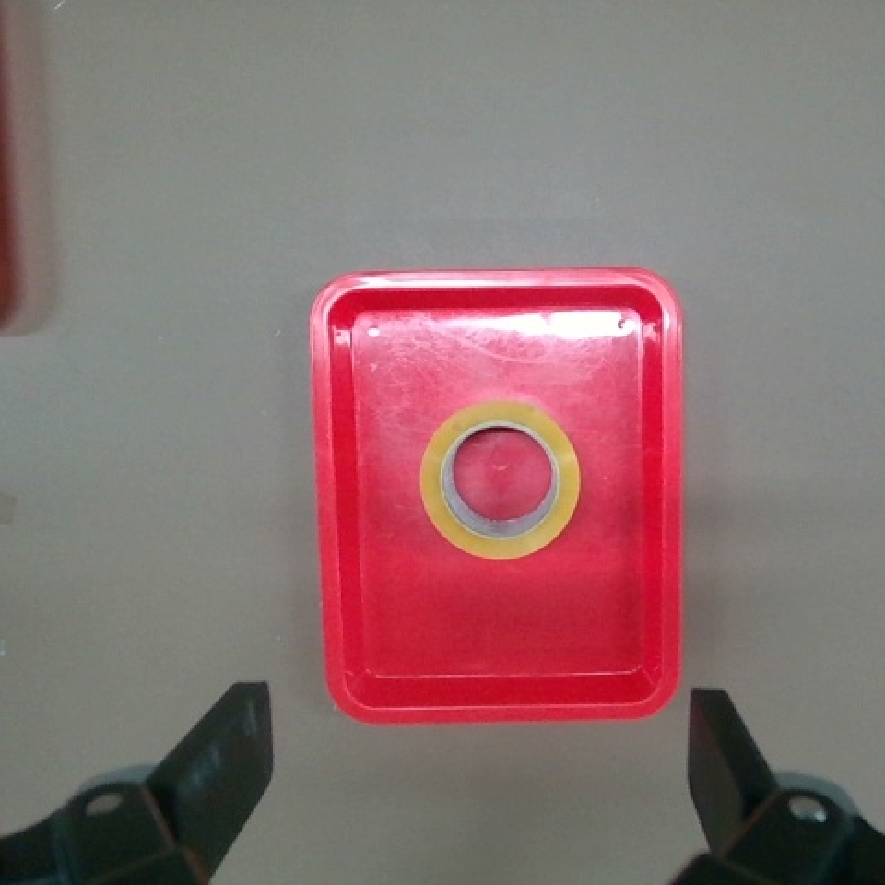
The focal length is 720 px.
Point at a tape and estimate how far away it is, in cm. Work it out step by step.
Location: (489, 539)
Opposite edges: (421, 480), (579, 480)
Apparent span = 579 - 421 = 158 px
True span ≈ 11.1 cm
Distance from the camera = focal length × true span / apparent span = 720 × 11.1 / 158 = 50.6 cm
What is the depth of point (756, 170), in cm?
52.7
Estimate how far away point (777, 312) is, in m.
0.537
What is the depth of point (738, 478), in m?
0.549
